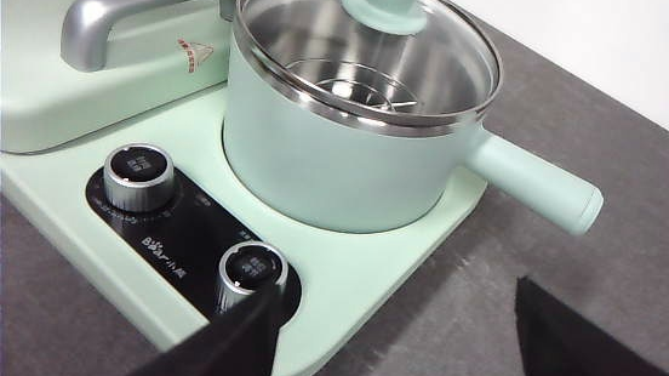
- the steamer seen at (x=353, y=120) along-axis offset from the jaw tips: 15.2 cm
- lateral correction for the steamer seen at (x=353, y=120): Left
